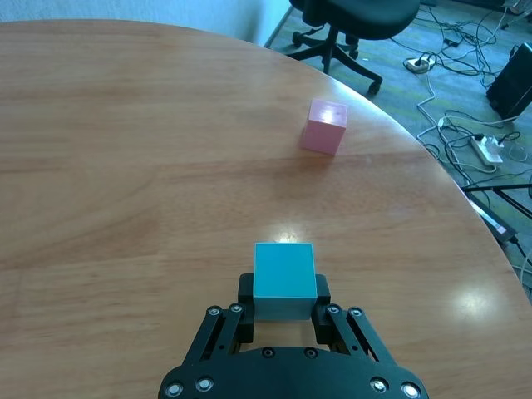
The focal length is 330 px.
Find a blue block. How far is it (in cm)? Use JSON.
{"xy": [285, 294], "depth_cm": 15.2}
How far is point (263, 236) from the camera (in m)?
0.22
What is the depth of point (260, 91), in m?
0.32
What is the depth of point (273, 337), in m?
0.18
